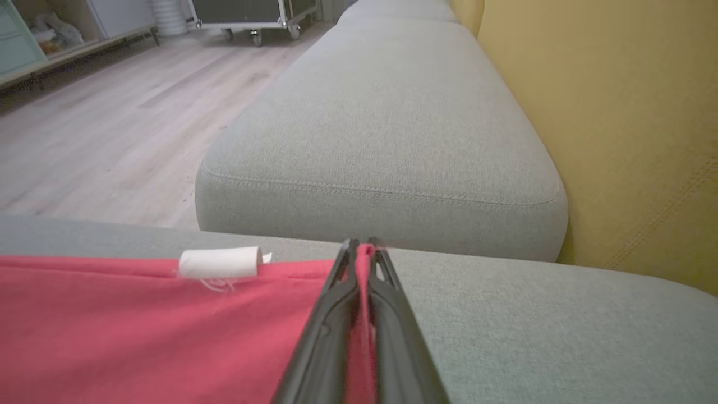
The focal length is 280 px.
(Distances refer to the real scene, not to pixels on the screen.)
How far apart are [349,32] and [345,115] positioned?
0.606 m

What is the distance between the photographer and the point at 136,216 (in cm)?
80.8

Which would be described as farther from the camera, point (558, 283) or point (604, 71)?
point (604, 71)

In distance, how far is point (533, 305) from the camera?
210 millimetres

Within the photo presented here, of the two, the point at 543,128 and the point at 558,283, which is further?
the point at 543,128

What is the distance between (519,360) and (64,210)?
48.40 inches

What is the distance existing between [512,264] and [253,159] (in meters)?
0.345

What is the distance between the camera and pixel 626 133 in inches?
12.38

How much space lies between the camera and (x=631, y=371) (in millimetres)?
172

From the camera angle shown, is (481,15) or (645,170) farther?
(481,15)

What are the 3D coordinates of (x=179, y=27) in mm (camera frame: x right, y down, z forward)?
(-1655, -1812, 2454)

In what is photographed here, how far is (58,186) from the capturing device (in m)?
0.916

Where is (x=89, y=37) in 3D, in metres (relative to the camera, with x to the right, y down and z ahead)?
(-1.890, -1.306, 1.811)

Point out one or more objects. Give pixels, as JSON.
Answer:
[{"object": "small rolled white tag", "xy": [220, 262]}]

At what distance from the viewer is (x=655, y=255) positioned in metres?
0.308

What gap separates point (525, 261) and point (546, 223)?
133 millimetres

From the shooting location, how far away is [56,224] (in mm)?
285

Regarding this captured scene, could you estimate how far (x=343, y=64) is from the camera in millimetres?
621
